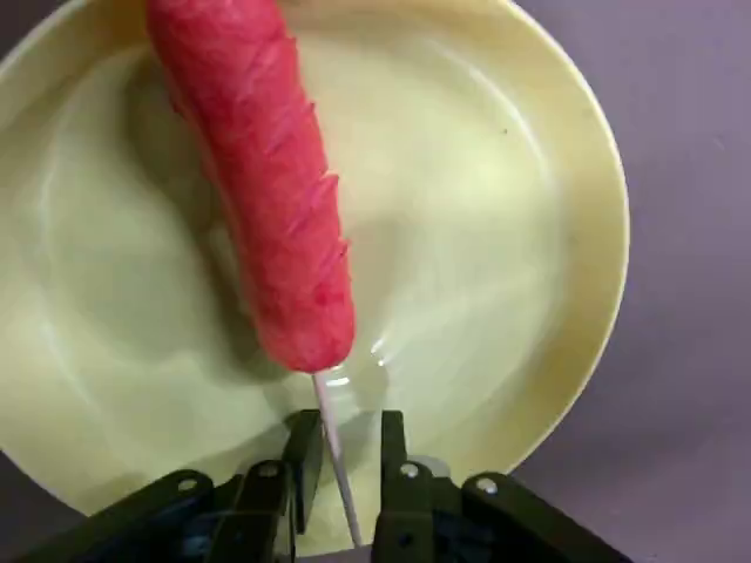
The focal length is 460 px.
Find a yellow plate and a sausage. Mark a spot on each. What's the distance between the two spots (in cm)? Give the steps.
Yellow plate: pixel (492, 212), depth ≈ 13.6 cm
Sausage: pixel (259, 176), depth ≈ 9.3 cm
Offset across the image ≈ 5.8 cm
Depth offset = 13.6 - 9.3 = 4.3 cm
Total distance = √(offset across the image² + depth offset²) = √(5.8² + 4.3²) = 7.2 cm
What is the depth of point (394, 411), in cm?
15.1
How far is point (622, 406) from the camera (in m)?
0.187
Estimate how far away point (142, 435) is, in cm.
14.3
